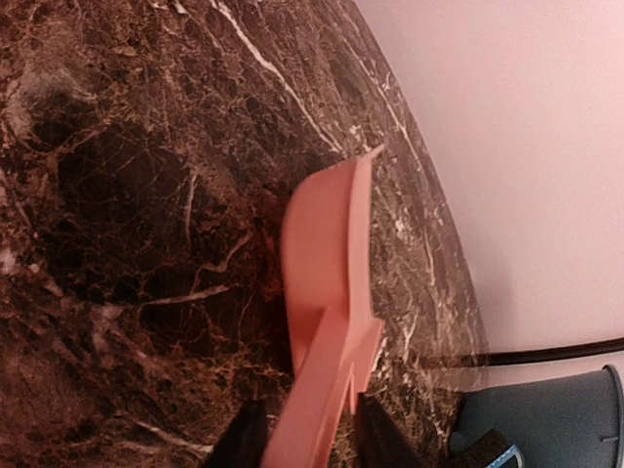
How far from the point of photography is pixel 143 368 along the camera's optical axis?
0.114 m

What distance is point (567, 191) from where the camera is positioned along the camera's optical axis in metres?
0.500

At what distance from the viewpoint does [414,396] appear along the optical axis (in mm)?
326

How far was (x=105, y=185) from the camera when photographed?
0.114m

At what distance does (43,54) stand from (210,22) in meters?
0.111

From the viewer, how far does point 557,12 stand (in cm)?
32.4

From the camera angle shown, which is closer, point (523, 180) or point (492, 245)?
point (523, 180)

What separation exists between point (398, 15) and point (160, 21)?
0.415m

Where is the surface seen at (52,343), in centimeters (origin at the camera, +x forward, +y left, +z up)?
(8.7, 8.9, -3.8)

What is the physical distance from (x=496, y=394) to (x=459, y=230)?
1.088 feet

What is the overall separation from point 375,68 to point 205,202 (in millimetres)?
345

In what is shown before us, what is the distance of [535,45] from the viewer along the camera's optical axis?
37.3 centimetres

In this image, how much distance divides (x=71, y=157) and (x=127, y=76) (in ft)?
0.162

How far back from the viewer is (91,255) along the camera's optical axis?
106 millimetres

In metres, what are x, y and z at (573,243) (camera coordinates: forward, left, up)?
(0.559, -0.552, -0.020)

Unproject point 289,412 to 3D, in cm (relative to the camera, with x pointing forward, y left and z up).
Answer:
(7.9, 0.6, -4.6)

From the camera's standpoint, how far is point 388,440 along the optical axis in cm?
7.1

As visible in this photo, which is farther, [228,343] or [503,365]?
[503,365]

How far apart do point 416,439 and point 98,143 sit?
5.78 inches

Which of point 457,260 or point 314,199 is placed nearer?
point 314,199

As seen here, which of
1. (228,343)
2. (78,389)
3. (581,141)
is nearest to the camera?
(78,389)

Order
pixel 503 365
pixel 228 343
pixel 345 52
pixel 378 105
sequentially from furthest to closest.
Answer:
pixel 503 365 > pixel 378 105 > pixel 345 52 > pixel 228 343

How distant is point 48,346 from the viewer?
86 mm
